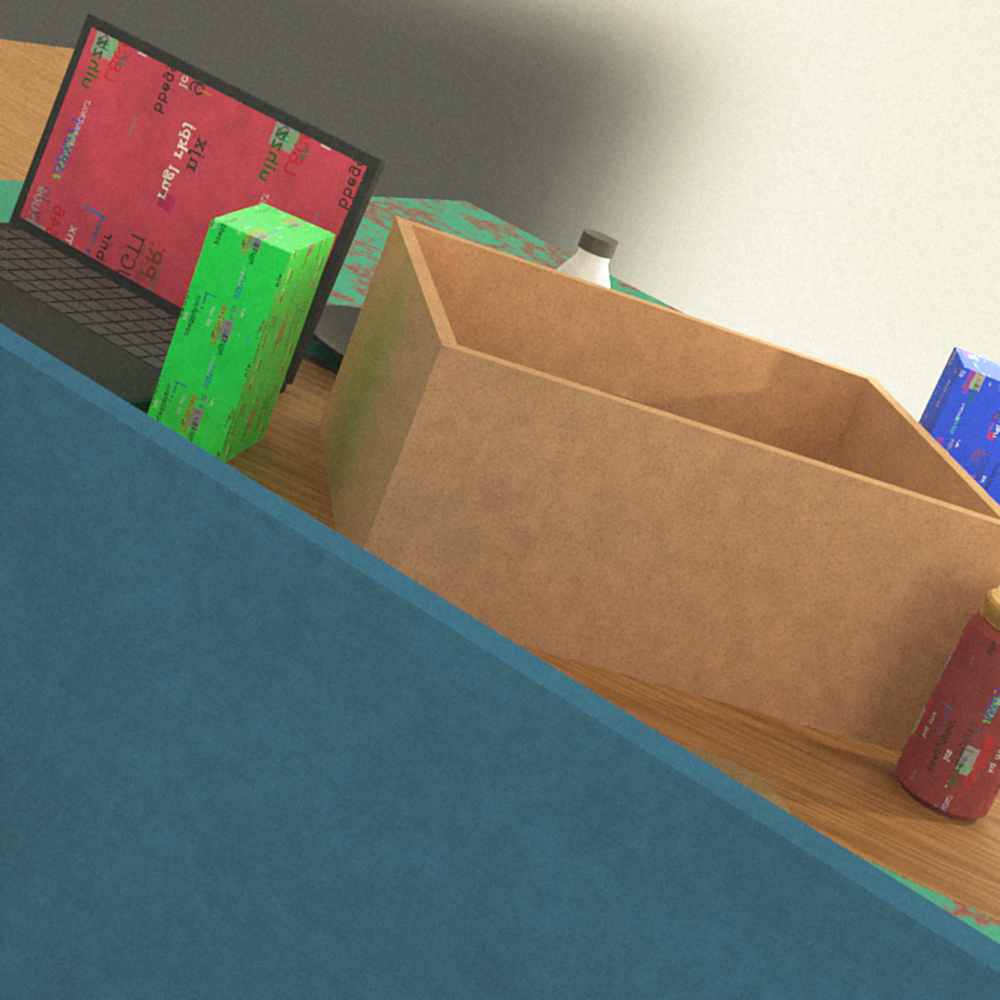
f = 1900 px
Operator: Q: distance between the box seen at (239, 328) and the spot at (27, 943) in mm?
Robot: About 496 mm.
Operator: Q: distance between the laptop seen at (155, 204) and the spot at (413, 445) in mm?
Robot: About 485 mm.
Operator: Q: distance between the spot at (456, 711) and the spot at (388, 274) in mm?
Robot: About 658 mm.
Operator: Q: distance between the spot at (708, 445) and the spot at (624, 288) in mm?
Robot: About 1169 mm.
Operator: camera to the laptop seen at (155, 204) longer than camera to the box seen at (239, 328)?
Robot: Yes.
Operator: Please tell me the depth of the spot at (388, 274) as seen from the camera. Use mm.
Robot: About 1339 mm.
Operator: Okay, how far behind the spot at (27, 943) does the spot at (670, 533) sit in mm?
Robot: About 318 mm.
Operator: Would you say the spot at (456, 711) lies more than 360 mm from where the camera is?
Robot: Yes.
